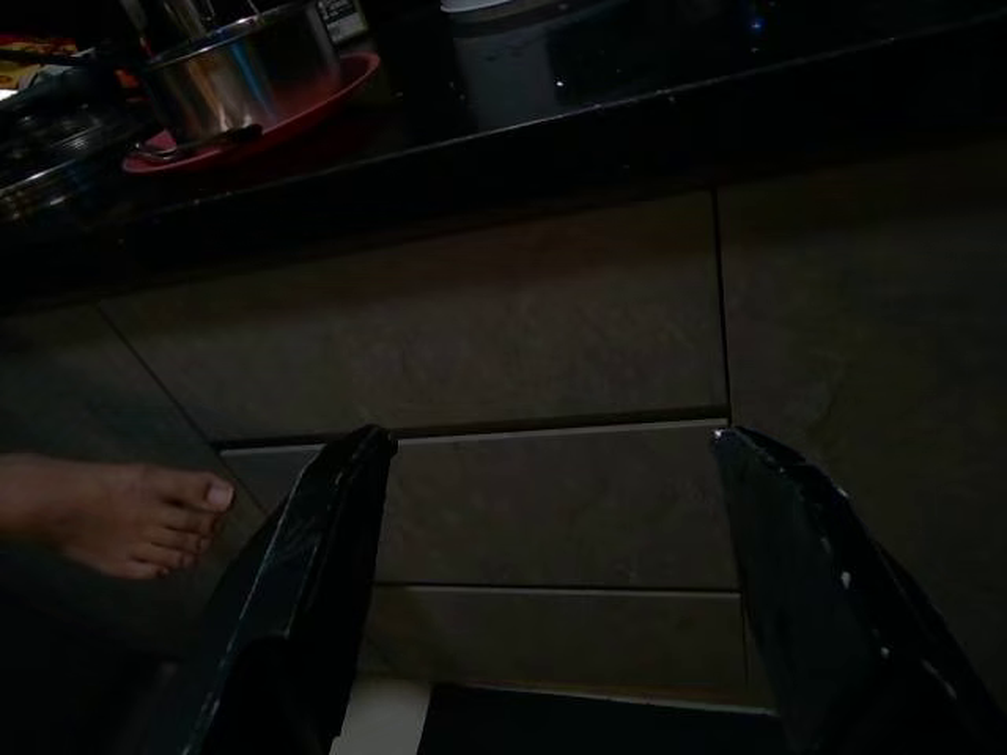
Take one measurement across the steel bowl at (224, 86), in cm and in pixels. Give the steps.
True span ≈ 13.8 cm
Edge pixels: (158, 115), (330, 41)
Span in pixels = √((330 − 158)² + (115 − 41)²) = 187 px
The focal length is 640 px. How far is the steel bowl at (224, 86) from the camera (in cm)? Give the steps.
Depth = focal length × true span / span in pixels = 640 × 13.8 / 187 = 47.2 cm
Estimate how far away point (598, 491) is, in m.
0.557
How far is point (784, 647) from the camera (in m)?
0.084
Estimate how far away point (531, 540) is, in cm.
62.9
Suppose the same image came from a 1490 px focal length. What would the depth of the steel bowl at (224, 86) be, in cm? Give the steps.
Depth = focal length × true span / span in pixels = 1490 × 13.8 / 187 = 110.0 cm
